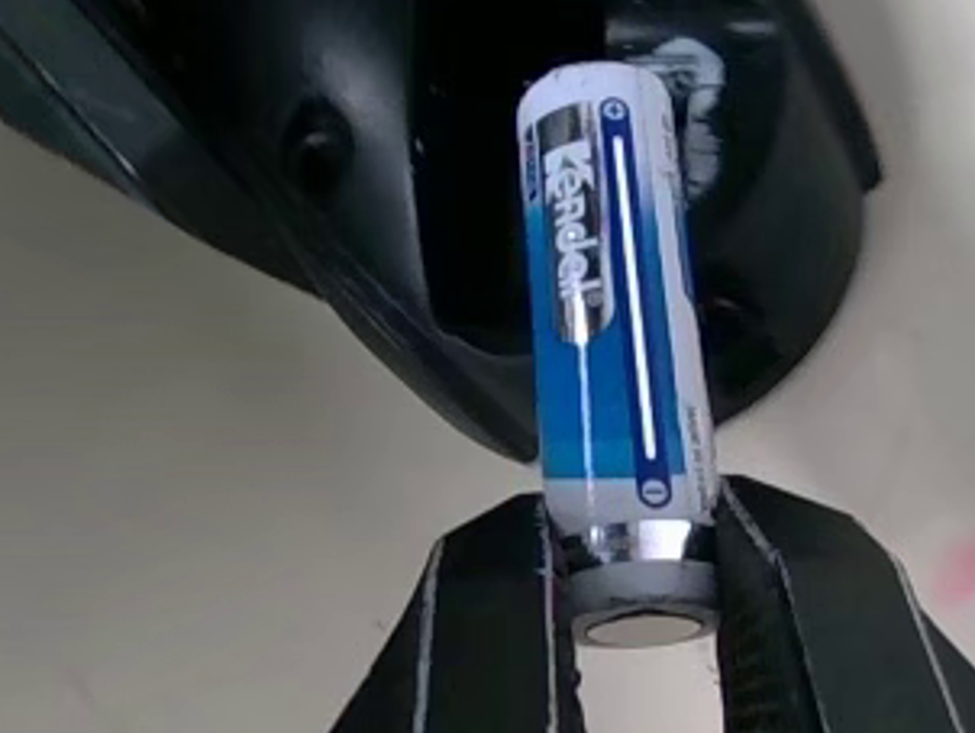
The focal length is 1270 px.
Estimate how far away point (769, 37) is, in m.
0.12
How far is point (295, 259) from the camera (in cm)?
13.9
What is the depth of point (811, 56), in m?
0.13
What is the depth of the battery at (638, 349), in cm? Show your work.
Physical span ≈ 1.3 cm
Edges: (535, 360), (699, 343)
Apparent span = √((699 − 535)² + (360 − 343)²) = 165 px
Distance from the camera = focal length × physical span / apparent span = 1270 × 1.3 / 165 = 10.0 cm
